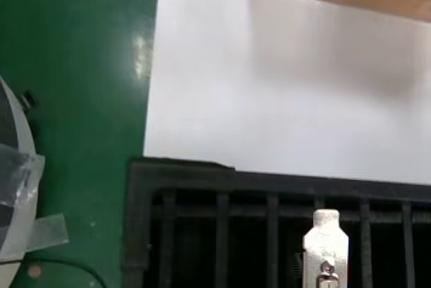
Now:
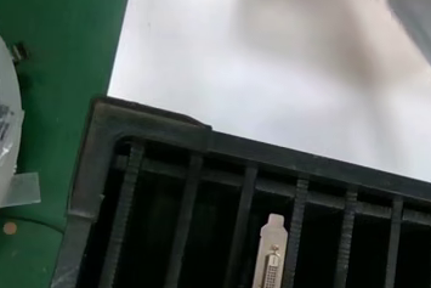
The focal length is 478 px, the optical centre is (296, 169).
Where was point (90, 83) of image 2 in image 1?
[98, 122]
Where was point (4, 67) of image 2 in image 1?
[18, 117]
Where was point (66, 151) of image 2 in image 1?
[80, 190]
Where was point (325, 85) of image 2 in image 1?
[339, 102]
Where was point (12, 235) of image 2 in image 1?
[37, 277]
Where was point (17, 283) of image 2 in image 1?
out of view
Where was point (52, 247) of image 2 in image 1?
[77, 285]
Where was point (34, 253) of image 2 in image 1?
out of view
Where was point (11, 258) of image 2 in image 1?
out of view
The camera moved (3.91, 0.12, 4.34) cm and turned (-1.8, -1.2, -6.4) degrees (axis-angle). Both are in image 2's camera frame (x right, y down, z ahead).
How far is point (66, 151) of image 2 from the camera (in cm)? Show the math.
In image 1: (80, 190)
Lens distortion: small
With the camera's turn undone = (80, 190) rotated by (1.8, 1.2, 6.4) degrees = (92, 151)
Parallax in x = 92 - 66 = 26 px
Pixels from centre = 92 - 296 = -204 px
Depth = (focal length * move right - pixels from centre * move ahead) / parallax = (478 * 3.91 - (-204) * 4.34) / 26 = (1868.98 - (-885.36)) / 26 = 2754.34 / 26 = 105.9 cm
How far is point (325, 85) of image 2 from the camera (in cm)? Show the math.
In image 1: (339, 102)
Lens distortion: small
With the camera's turn undone = (339, 102) rotated by (1.8, 1.2, 6.4) degrees = (357, 92)
Parallax in x = 357 - 325 = 32 px
Pixels from centre = 357 - 296 = 61 px
Depth = (focal length * move right - pixels from centre * move ahead) / parallax = (478 * 3.91 - 61 * 4.34) / 32 = (1868.98 - 264.74) / 32 = 1604.24 / 32 = 50.1 cm
